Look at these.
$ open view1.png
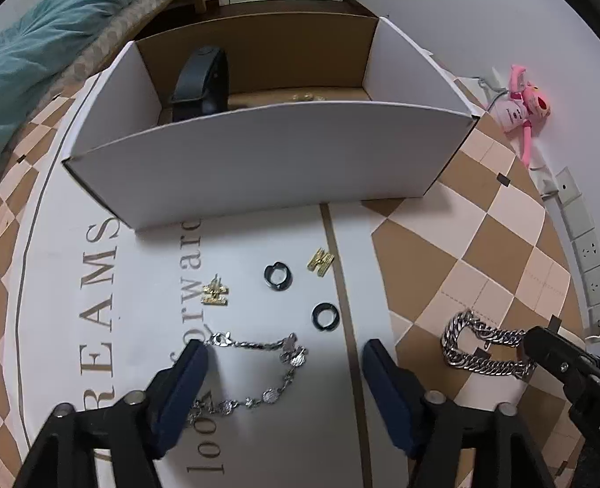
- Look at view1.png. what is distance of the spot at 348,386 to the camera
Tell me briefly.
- The spot at 348,386 sits 0.113 m from the camera.
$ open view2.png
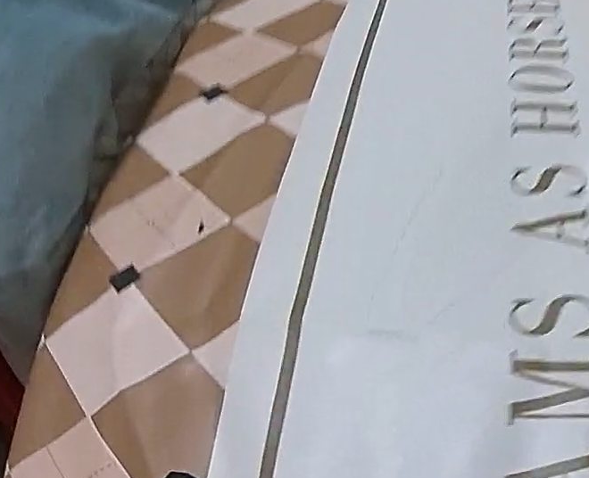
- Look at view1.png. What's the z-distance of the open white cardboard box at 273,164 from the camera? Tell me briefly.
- Measured from the camera, the open white cardboard box at 273,164 is 0.113 m away.
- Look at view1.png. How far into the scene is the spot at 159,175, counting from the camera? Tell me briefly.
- The spot at 159,175 has a depth from the camera of 0.101 m.
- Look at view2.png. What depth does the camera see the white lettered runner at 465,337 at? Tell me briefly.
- From the lens, the white lettered runner at 465,337 is about 0.167 m away.
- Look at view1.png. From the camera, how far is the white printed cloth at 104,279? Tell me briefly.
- In camera coordinates, the white printed cloth at 104,279 has a depth of 0.126 m.
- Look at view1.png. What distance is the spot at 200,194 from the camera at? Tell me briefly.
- In camera coordinates, the spot at 200,194 has a depth of 0.122 m.
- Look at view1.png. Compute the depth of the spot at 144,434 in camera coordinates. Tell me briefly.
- The camera is separated from the spot at 144,434 by 0.053 m.
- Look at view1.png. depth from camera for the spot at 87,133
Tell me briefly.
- The camera is separated from the spot at 87,133 by 0.087 m.
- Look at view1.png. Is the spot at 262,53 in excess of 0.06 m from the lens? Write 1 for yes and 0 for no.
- 1
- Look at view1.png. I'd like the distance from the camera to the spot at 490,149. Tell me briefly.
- The spot at 490,149 is at a depth of 0.187 m.
